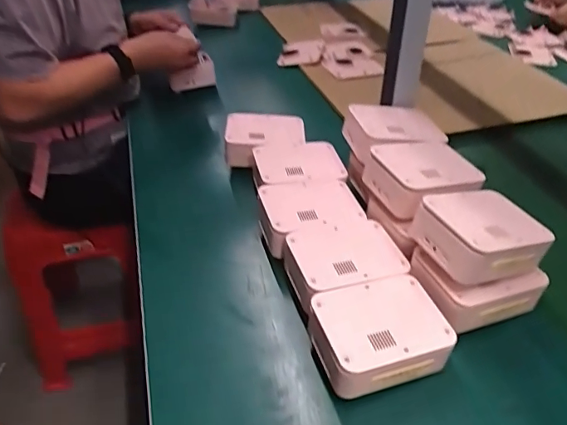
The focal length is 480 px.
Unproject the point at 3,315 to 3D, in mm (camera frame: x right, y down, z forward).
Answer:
(-936, 344, 1655)

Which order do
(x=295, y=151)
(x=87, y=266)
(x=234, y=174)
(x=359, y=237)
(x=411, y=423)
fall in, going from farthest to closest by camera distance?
(x=87, y=266) → (x=234, y=174) → (x=295, y=151) → (x=359, y=237) → (x=411, y=423)

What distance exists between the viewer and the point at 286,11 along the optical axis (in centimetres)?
136.5

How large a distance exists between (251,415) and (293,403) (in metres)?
0.043

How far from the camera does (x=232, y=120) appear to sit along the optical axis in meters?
0.795

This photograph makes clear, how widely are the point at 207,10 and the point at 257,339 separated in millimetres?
958

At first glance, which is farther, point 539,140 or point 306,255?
point 539,140

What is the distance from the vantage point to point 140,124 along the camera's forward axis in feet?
3.213

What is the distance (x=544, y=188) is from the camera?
0.834 metres

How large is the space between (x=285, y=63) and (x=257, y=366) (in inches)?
30.59

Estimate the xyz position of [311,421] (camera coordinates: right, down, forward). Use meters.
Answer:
(0.027, 0.199, 0.458)

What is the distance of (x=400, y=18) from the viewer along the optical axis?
63.9 cm

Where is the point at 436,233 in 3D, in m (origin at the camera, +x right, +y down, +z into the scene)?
(0.158, 0.022, 0.487)

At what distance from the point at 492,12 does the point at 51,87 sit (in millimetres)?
1172

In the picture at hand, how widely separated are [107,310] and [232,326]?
1190 millimetres

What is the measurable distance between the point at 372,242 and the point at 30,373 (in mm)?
1542

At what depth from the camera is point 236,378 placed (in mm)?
515

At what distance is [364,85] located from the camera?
1056 millimetres

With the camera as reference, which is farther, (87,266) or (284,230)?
(87,266)

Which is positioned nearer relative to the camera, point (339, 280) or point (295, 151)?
point (339, 280)

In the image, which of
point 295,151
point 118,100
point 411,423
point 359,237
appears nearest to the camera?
point 411,423

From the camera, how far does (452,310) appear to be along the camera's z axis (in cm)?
48.5

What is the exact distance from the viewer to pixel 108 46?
2.739 ft
